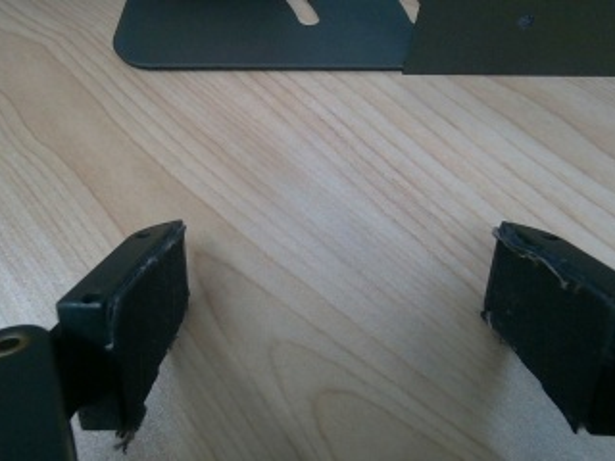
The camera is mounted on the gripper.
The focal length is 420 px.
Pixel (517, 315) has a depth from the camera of 7.9 centimetres.
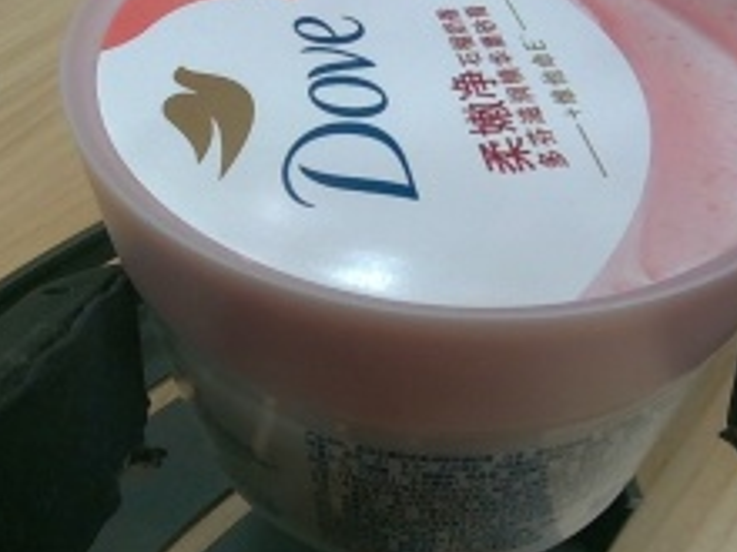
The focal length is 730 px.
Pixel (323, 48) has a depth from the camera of 8.0 centimetres.
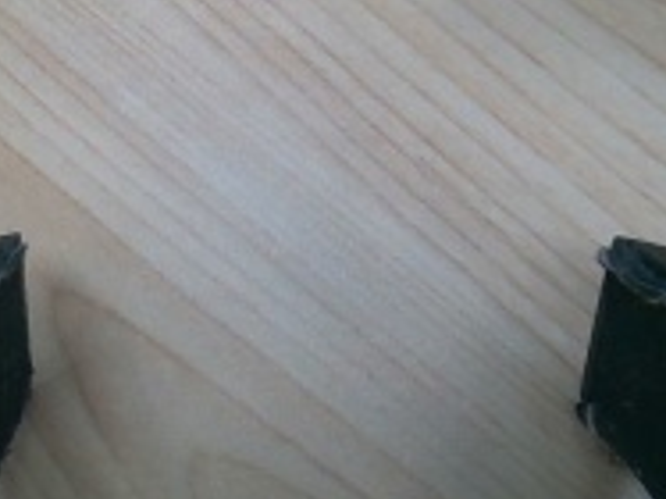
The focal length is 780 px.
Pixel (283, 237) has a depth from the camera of 11.5 centimetres.
